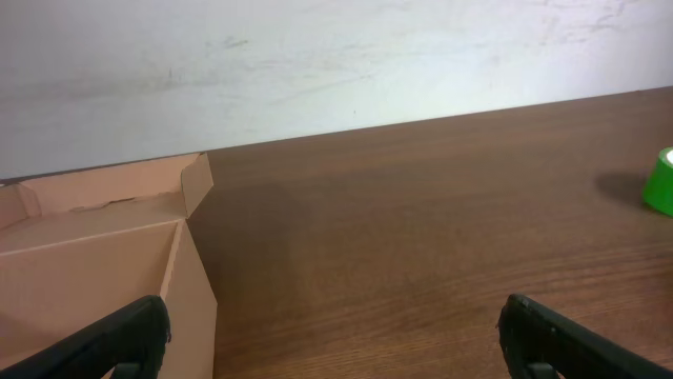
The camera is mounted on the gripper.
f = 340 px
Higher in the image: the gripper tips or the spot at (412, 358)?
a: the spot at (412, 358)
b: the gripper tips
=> b
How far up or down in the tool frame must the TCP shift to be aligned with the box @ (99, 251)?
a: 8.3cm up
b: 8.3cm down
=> b
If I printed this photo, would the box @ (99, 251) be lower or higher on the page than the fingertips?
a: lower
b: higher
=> b
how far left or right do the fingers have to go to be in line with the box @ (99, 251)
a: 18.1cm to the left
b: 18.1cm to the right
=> a
